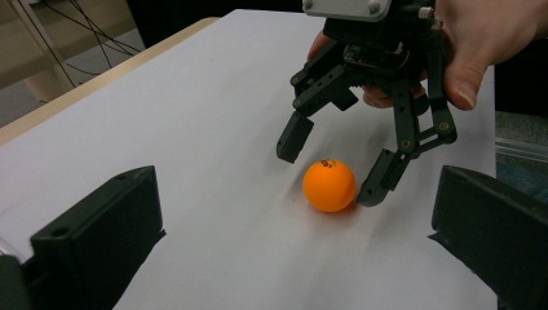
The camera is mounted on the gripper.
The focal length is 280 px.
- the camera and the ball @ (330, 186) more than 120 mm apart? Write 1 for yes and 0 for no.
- 1
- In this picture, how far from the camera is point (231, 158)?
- 286 mm
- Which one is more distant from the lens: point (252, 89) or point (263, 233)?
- point (252, 89)
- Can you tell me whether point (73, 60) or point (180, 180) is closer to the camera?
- point (180, 180)
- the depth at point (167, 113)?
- 360 mm
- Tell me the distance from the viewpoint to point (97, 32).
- 1176 mm
